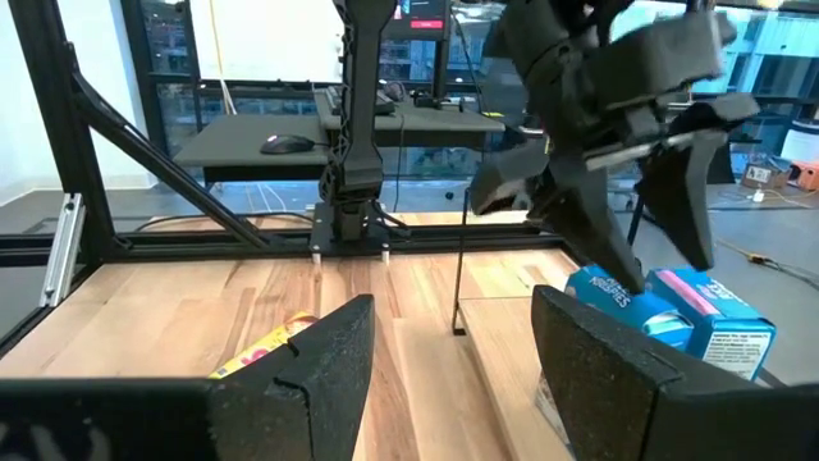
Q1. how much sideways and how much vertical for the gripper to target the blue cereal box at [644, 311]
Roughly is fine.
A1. 13 centimeters to the right; 8 centimeters down

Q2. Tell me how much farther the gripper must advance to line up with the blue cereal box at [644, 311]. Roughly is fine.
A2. ~12 centimeters

